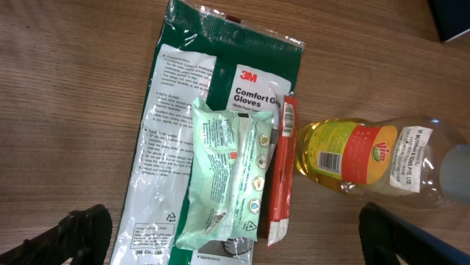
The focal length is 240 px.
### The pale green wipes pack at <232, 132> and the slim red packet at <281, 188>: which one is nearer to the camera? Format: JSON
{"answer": "pale green wipes pack"}

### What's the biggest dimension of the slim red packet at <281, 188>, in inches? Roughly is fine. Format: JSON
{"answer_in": 6}

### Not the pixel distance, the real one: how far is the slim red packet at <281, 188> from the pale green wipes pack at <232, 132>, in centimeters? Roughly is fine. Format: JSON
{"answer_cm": 8}

